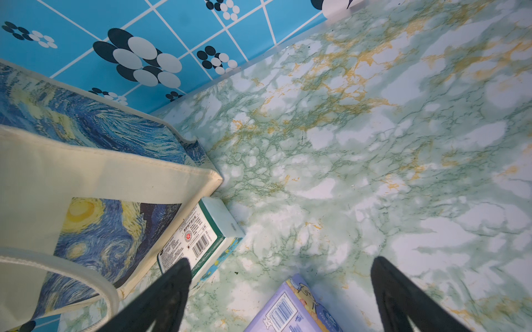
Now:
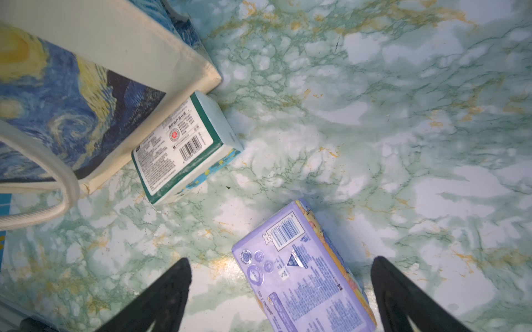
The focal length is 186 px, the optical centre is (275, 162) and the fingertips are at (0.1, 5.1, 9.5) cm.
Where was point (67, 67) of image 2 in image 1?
[115, 210]
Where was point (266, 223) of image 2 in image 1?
[265, 307]
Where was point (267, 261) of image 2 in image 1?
out of view
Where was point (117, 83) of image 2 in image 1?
[146, 210]
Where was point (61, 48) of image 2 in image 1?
[112, 200]
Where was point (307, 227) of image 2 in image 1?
[299, 306]
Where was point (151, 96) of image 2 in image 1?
[170, 210]
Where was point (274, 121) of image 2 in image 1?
[265, 205]
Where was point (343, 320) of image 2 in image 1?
out of view
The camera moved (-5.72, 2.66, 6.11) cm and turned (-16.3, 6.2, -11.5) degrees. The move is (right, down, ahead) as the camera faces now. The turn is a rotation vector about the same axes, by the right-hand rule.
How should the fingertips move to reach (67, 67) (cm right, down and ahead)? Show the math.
In image 1: (115, 210)
Lens distortion: small, but non-square pixels can throw off triangulation
Depth by eye ≈ 17.3 cm
Right of the camera ≈ -19.5 cm
Down from the camera ≈ -8.3 cm
Offset = (right, down, depth) - fingertips = (-19.5, -8.3, 17.3) - (0.1, 5.1, 9.5) = (-19.6, -13.4, 7.8) cm
Between the fingers? no
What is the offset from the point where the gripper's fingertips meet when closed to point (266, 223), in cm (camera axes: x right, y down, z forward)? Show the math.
In image 1: (265, 307)
Lens distortion: small
Without the rotation = (265, 307) rotated by (16.3, -6.2, 11.5) degrees = (228, 232)
Parallax in x = 228 - 266 = -38 px
Pixels from centre = 228 - 275 = -47 px
Depth = (focal length × move right - pixels from centre × move ahead) / parallax = (186 × (-5.72) - (-47) × 6.11) / (-38) = (-1063.92 - (-287.17)) / (-38) = -776.75 / (-38) = 20.4 cm
Right of the camera ≈ -1.0 cm
Down from the camera ≈ 6.3 cm
Offset = (right, down, depth) - fingertips = (-1.0, 6.3, 20.4) - (0.1, 5.1, 9.5) = (-1.1, 1.2, 10.9) cm
Between the fingers? no
